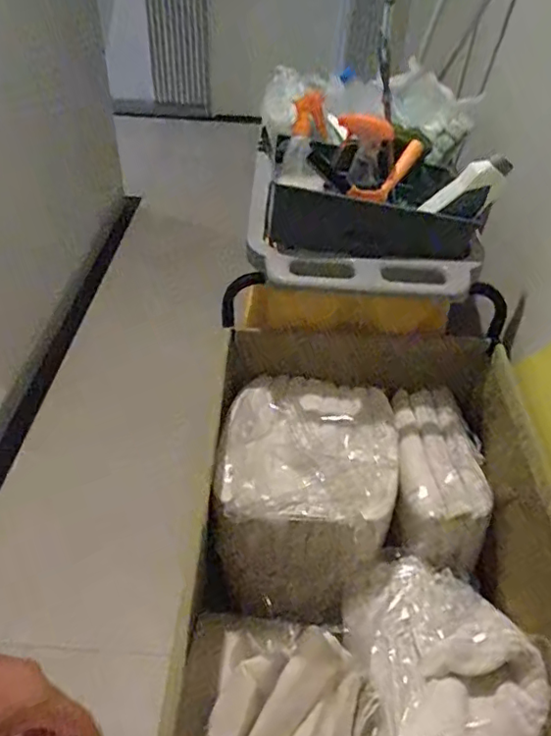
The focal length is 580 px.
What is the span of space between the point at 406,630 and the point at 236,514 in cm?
38.7

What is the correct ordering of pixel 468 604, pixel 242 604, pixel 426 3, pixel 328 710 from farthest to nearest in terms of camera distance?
1. pixel 426 3
2. pixel 242 604
3. pixel 468 604
4. pixel 328 710

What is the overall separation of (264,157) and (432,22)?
0.672 meters

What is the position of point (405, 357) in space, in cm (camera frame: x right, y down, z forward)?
(28.1, -2.2, 125.3)

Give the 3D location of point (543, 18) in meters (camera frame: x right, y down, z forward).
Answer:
(0.663, -0.864, 1.434)

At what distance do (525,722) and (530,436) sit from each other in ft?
1.548

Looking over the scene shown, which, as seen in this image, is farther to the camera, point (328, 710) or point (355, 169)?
point (355, 169)

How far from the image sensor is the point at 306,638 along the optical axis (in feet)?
3.335

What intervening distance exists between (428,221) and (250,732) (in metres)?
0.927

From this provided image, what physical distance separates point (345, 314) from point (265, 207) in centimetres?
27.2

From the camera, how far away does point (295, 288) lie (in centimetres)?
110.5

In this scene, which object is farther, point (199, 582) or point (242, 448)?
point (199, 582)

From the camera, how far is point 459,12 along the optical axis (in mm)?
1475

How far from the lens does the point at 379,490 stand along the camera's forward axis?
1.091 meters

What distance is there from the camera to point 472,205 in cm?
105.0

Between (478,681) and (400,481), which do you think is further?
(400,481)

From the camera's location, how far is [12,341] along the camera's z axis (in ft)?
2.806

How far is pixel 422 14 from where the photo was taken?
171.5 centimetres

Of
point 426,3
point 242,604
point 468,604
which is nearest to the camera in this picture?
point 468,604

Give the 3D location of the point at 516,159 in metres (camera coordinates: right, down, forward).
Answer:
(0.731, -0.632, 1.760)

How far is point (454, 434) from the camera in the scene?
1183 mm

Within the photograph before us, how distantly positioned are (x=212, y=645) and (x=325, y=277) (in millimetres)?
772

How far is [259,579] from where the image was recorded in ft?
3.996
